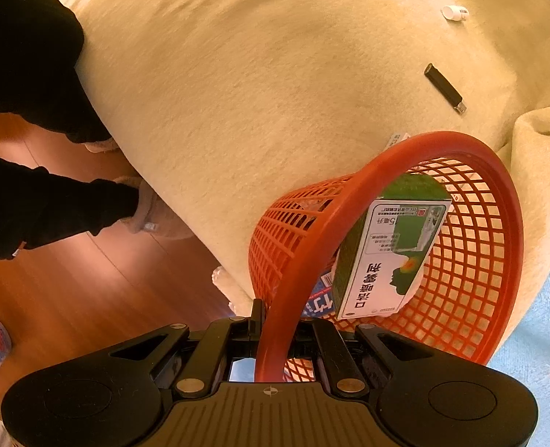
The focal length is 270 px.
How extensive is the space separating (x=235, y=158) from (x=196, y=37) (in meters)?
0.144

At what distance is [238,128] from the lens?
0.257 metres

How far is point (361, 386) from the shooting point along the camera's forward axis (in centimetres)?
5.5

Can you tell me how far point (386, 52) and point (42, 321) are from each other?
1271 millimetres

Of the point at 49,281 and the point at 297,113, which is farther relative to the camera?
the point at 49,281

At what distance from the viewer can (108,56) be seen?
0.218m

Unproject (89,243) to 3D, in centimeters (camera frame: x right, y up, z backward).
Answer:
(-58.9, -5.2, -71.3)

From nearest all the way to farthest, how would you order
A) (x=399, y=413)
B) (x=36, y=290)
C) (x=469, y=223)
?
(x=399, y=413) < (x=469, y=223) < (x=36, y=290)

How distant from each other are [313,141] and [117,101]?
21.9 cm

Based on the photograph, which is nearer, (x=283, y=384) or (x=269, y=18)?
(x=283, y=384)

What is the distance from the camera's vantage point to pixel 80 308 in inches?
28.90

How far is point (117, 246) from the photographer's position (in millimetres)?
732

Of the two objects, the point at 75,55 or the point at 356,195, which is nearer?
the point at 356,195

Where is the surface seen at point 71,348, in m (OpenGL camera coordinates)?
(-0.792, -0.474, -0.745)

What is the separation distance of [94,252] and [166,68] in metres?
0.718

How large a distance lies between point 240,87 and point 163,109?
0.081 m

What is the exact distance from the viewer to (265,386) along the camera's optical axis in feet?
0.184

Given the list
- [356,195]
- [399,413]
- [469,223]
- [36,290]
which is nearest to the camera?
[399,413]

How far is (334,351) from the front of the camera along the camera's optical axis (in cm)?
7.3

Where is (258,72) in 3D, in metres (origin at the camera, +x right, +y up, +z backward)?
(-0.014, 0.157, -0.248)

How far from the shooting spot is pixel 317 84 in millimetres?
261

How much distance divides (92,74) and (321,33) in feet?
0.877

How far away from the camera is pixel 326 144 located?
0.274 m
